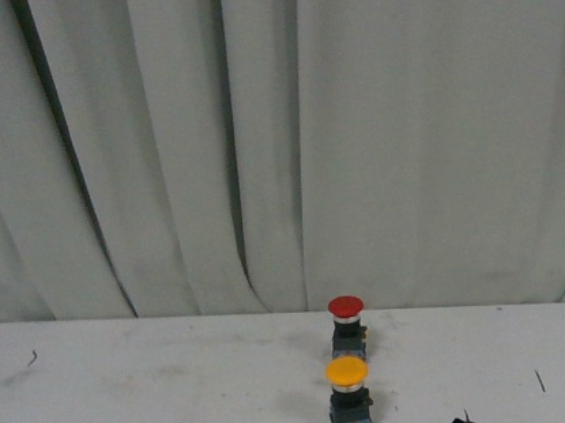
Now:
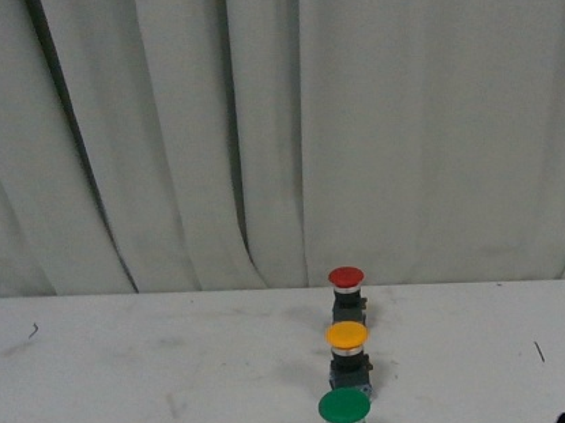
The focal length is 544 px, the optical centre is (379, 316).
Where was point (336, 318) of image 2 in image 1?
[336, 349]
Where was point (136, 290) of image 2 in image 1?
[136, 315]
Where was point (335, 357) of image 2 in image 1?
[335, 392]
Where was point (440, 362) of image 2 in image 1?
[440, 392]
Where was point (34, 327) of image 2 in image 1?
[33, 354]
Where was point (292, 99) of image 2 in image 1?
[290, 128]
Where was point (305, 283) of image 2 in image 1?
[305, 307]
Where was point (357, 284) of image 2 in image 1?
[357, 314]
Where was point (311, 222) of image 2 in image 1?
[310, 248]
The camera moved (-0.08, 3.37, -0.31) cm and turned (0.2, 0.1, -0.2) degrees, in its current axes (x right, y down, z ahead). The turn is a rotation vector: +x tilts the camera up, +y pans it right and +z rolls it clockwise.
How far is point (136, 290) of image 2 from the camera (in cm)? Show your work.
Same point in image 1: (136, 315)
Lens distortion: small
Corrected for the turn = (136, 315) rotated by (-0.2, -0.1, 0.2) degrees = (135, 316)
Parallax in y = 316 - 290 = 26 px
Pixels from centre = 316 - 316 = 0 px
Depth = (focal length * move down - pixels from centre * move ahead) / parallax = (544 * 3.37 - 0 * (-0.31)) / 26 = (1833.28 - 0) / 26 = 1833.28 / 26 = 70.5 cm
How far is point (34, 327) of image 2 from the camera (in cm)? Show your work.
Same point in image 1: (33, 354)
Lens distortion: small
Corrected for the turn = (33, 354) rotated by (-0.2, -0.1, 0.2) degrees = (31, 355)
Parallax in y = 355 - 327 = 28 px
Pixels from centre = 355 - 316 = 39 px
Depth = (focal length * move down - pixels from centre * move ahead) / parallax = (544 * 3.37 - 39 * (-0.31)) / 28 = (1833.28 - (-12.09)) / 28 = 1845.37 / 28 = 65.9 cm
